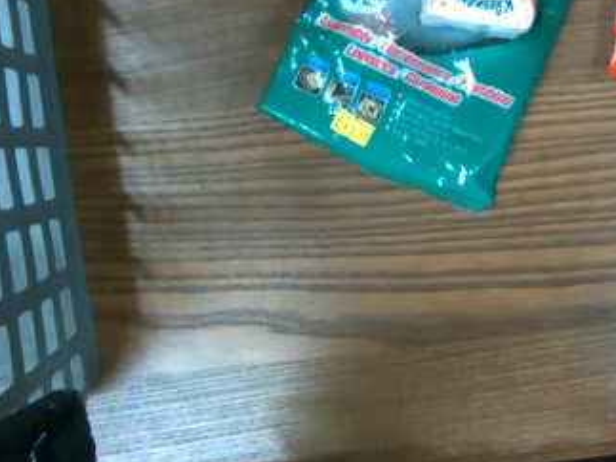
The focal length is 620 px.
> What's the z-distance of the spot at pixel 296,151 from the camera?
0.361m
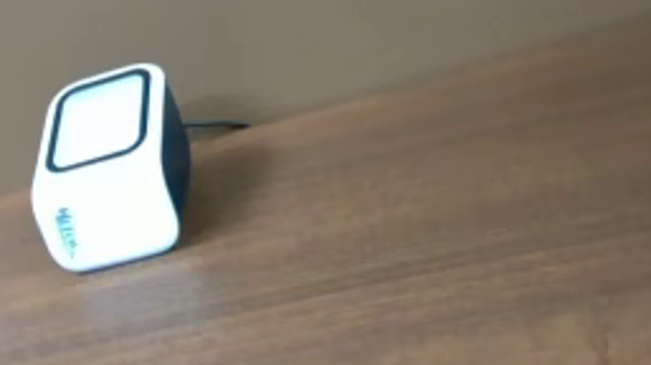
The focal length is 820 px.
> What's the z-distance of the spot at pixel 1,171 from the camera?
0.664m
